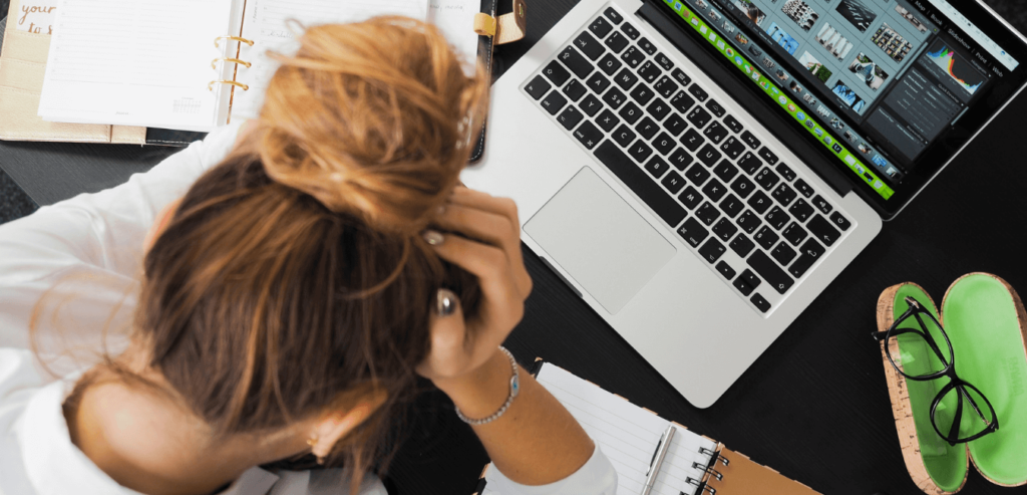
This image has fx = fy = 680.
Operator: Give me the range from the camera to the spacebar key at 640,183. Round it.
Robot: About 58 centimetres.
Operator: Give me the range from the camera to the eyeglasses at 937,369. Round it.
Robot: About 55 centimetres.
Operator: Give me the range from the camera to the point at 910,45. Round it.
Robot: About 47 centimetres.
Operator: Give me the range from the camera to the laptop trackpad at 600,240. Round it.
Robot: About 58 centimetres.
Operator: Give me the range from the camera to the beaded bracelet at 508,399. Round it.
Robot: About 46 centimetres.
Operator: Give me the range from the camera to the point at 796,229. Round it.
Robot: About 57 centimetres.
